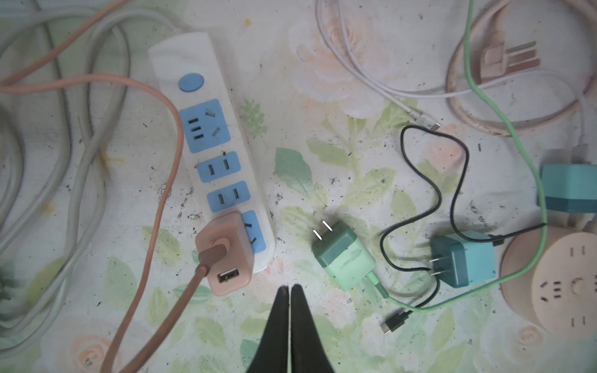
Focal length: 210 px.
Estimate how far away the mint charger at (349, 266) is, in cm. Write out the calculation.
True size ≈ 4.0 cm
Edges: (333, 279), (369, 252)
Size in the image = √((369 − 333)² + (279 − 252)²) = 45 px
Distance = focal length × true size / size in the image = 210 × 4.0 / 45 = 18.7 cm
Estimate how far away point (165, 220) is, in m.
0.198
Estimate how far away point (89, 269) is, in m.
0.195
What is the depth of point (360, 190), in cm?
21.2
